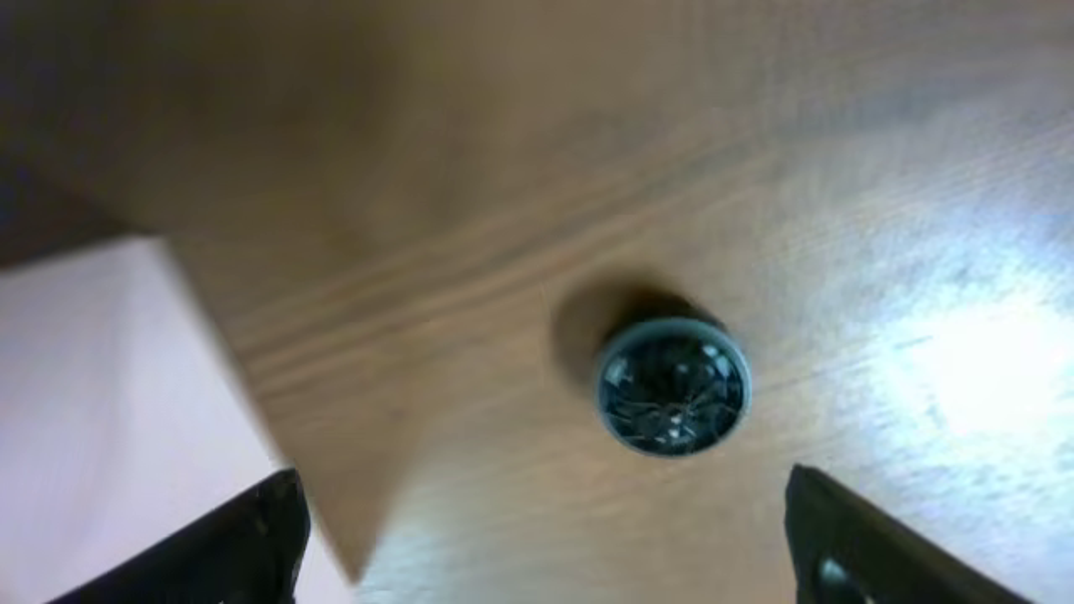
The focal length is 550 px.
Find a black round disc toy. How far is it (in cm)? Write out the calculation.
Pixel: (673, 378)
Edges: (596, 387), (750, 387)
Span in the image = 750 - 596 = 154 px
True span ≈ 5.0 cm
Depth = focal length × true span / span in the image = 550 × 5.0 / 154 = 17.9 cm
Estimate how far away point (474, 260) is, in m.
0.198
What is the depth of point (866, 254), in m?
0.179
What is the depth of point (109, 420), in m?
0.247
